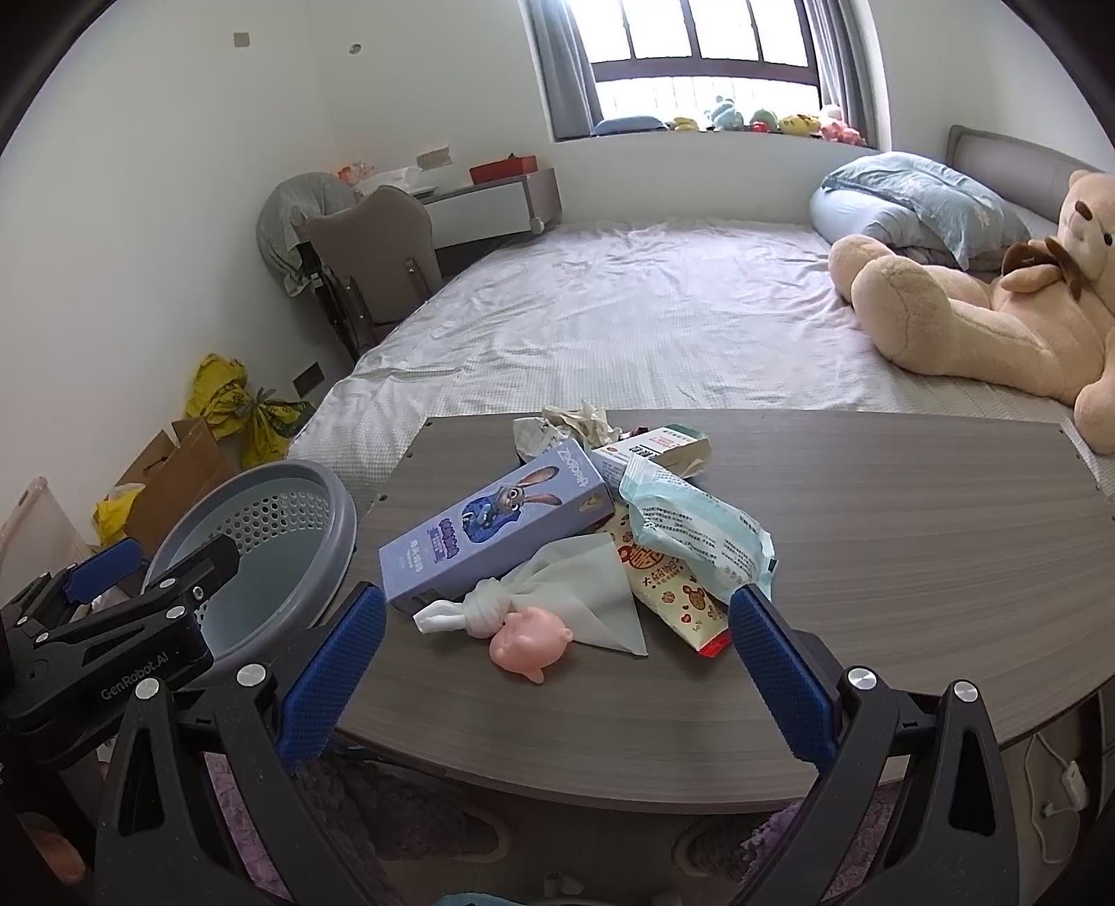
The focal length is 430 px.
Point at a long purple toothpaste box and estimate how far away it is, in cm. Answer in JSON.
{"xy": [551, 498], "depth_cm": 24.4}
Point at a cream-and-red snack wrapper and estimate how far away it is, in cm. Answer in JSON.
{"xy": [660, 580], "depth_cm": 21.7}
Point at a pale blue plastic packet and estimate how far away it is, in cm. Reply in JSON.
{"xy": [725, 548], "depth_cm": 20.8}
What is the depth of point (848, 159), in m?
1.083
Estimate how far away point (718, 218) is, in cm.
144.7
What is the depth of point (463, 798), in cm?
58.8
